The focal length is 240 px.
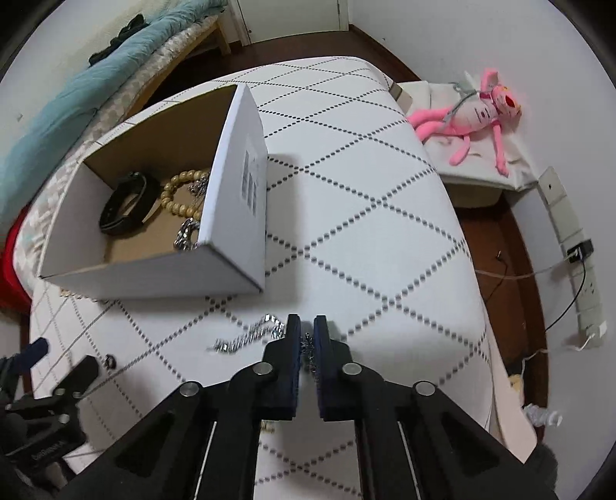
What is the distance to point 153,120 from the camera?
0.13 meters

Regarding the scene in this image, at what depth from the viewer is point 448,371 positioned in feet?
0.36

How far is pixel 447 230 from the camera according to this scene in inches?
5.48

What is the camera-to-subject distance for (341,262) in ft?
0.47

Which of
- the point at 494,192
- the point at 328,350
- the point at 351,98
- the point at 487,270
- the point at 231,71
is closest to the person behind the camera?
the point at 328,350

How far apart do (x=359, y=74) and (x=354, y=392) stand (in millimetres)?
318

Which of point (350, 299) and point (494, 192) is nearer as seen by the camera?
point (350, 299)

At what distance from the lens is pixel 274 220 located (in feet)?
0.53

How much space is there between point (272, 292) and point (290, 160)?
0.11 meters

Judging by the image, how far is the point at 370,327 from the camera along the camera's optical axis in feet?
0.42

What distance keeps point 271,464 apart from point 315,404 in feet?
0.17

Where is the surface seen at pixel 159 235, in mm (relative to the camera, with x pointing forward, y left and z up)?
(169, 121, 22)

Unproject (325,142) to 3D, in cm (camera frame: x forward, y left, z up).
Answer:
(18.1, -1.7, 10.0)

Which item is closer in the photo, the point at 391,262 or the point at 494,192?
the point at 391,262

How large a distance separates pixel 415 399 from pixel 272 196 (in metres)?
0.15

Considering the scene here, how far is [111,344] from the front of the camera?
0.14m

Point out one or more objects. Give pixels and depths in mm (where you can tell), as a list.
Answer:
- white cardboard box [239,215]: 107 mm
- wooden bead bracelet [181,192]
- small dark ring [111,360]
- power strip [578,246]
- black band [127,204]
- pink plush toy [477,115]: 412 mm

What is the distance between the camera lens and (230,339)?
0.14 meters
